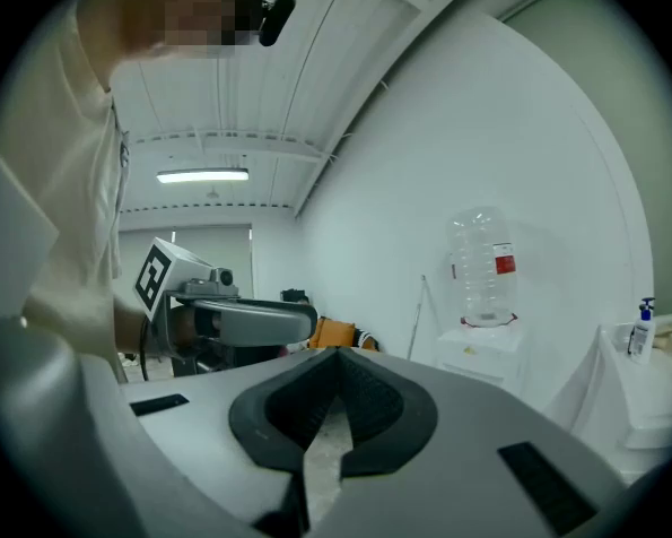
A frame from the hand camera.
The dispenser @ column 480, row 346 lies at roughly 44.1 cm from the camera.
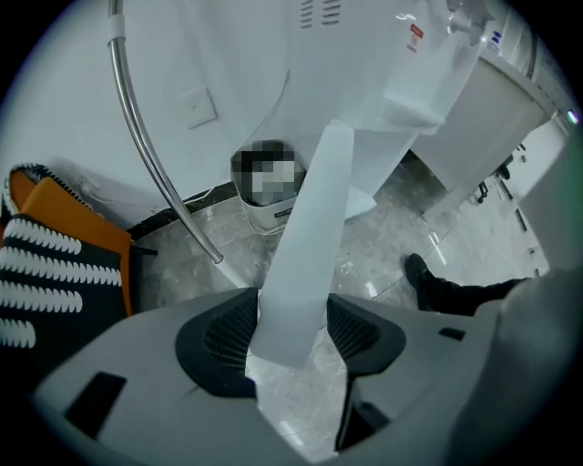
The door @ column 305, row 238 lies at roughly 10.4 cm from the camera.
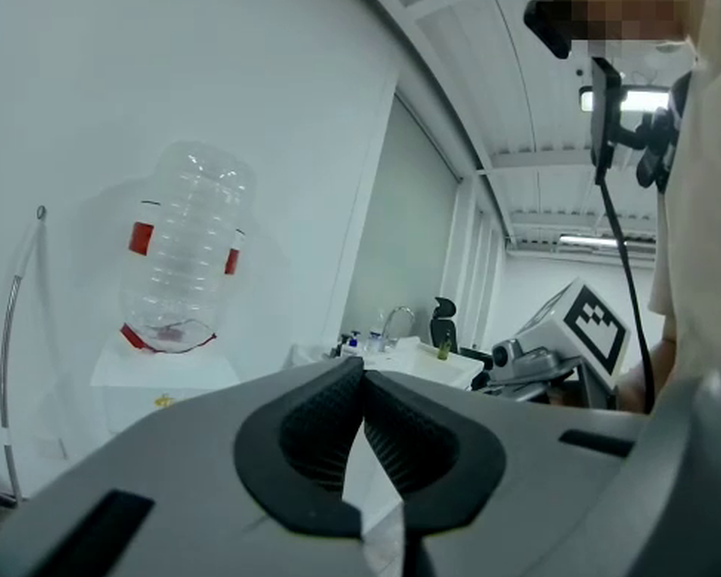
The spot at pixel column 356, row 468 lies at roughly 59.6 cm from the camera.
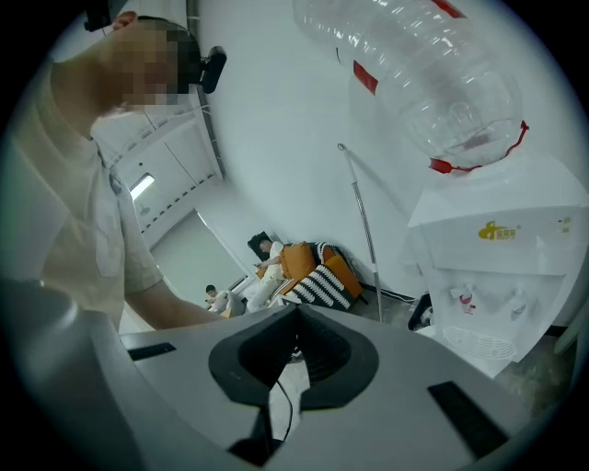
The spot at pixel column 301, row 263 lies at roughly 113.0 cm from the camera.
